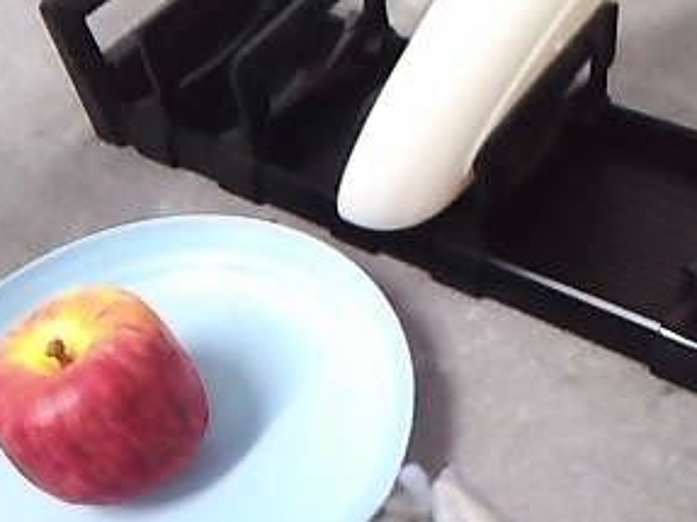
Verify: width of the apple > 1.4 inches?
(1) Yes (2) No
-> (1) Yes
